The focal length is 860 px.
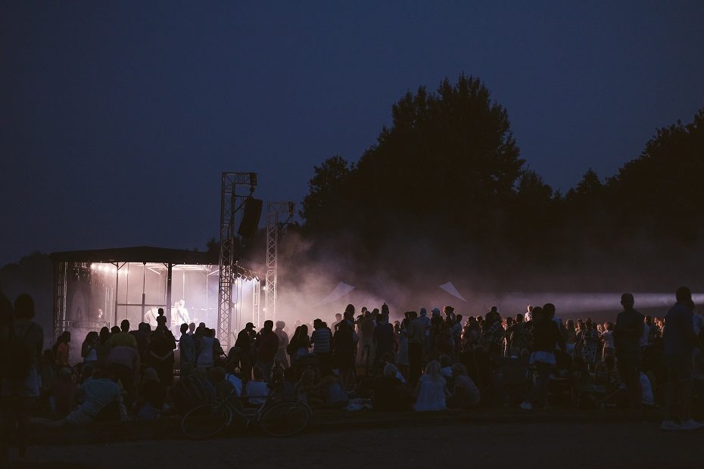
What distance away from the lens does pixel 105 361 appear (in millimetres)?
15430

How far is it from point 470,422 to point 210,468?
494 centimetres

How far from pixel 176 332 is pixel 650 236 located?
2497cm

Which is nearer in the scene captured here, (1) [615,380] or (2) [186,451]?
(2) [186,451]

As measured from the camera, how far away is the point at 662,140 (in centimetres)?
4378

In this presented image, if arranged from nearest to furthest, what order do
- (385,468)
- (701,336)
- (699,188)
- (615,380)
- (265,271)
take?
(385,468), (701,336), (615,380), (265,271), (699,188)

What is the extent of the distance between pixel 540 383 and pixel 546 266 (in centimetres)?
3299

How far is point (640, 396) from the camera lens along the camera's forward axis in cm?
1305

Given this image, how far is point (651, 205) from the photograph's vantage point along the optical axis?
42312 millimetres

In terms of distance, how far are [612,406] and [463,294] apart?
31.3m

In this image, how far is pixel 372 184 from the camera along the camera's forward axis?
4828 cm

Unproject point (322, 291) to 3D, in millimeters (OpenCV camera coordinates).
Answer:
(-1494, 2931, 43875)

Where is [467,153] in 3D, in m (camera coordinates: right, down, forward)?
(6.40, -4.47, 47.41)

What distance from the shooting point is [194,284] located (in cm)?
3319

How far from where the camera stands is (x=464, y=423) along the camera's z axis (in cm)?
1195

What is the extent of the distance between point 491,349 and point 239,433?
21.9 feet

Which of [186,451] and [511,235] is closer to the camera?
[186,451]

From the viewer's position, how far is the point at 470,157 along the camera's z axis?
156 feet

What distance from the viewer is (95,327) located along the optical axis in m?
27.4

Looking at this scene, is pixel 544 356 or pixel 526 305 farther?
pixel 526 305

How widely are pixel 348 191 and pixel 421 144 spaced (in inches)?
208

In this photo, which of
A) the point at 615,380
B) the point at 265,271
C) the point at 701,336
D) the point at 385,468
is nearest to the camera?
the point at 385,468

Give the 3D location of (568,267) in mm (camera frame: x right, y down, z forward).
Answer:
(11208, 1702, 44219)
